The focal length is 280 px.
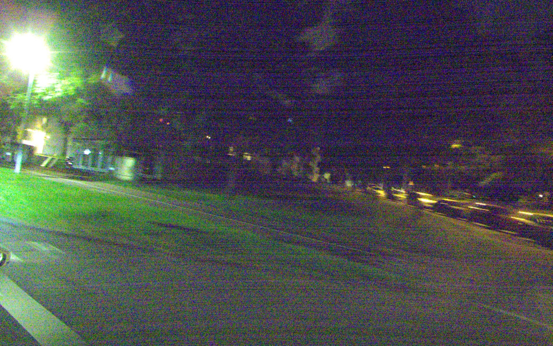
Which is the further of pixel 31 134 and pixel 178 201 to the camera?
pixel 31 134

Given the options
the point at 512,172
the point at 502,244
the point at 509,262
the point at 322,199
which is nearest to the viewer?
the point at 509,262

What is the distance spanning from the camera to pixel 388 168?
11091 mm

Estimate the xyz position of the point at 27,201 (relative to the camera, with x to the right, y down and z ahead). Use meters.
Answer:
(-6.45, 0.52, 7.33)

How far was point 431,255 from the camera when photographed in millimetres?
8156

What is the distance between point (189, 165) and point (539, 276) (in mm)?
29010

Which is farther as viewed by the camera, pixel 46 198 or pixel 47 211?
pixel 46 198

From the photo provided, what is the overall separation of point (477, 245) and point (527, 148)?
29.5m

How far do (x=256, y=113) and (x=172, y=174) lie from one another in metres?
18.7

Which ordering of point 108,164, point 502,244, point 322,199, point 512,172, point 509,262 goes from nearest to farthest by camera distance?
1. point 509,262
2. point 502,244
3. point 322,199
4. point 108,164
5. point 512,172

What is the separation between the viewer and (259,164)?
1619 inches

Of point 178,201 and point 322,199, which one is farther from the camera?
point 322,199

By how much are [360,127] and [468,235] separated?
6773 millimetres

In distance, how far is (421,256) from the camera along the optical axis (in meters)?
7.76

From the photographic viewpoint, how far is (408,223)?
43.7 ft

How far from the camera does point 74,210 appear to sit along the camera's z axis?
21.4 feet

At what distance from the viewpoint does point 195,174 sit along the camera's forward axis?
31873 mm

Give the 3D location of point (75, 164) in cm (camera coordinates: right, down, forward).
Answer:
(-2044, -162, 2876)

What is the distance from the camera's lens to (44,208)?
684 cm

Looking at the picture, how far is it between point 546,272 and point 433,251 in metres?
2.75

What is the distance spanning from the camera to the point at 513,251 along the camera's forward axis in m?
10.4

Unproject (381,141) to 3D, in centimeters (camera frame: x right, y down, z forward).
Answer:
(389, -141, 1065)

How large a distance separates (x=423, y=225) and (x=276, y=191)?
13.4 metres
